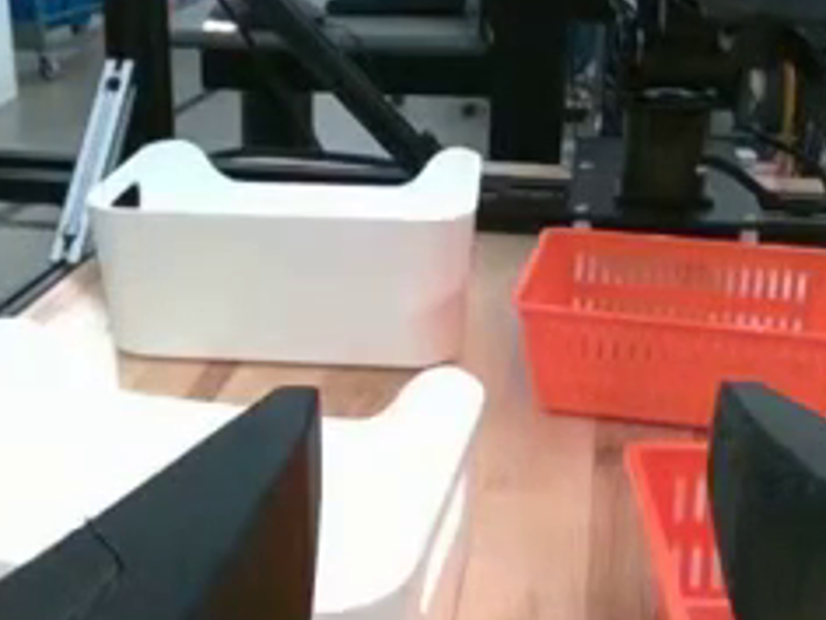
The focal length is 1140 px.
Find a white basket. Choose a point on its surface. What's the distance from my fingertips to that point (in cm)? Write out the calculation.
Where the fingertips would meet: pixel (518, 434), depth ≈ 10.9 cm
White basket: pixel (264, 271), depth ≈ 51.7 cm
Forward = object depth − fingertip depth = 51.7 − 10.9 = 40.8 cm
Right of the fingertips ≈ -7.6 cm
Down from the fingertips ≈ -0.5 cm
Distance = √(forward² + right² + down²) = √(40.8² + (-7.6)² + (-0.5)²) = 41.5 cm
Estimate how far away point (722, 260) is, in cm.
59.2
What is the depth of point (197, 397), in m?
0.523
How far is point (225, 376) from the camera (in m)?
0.542
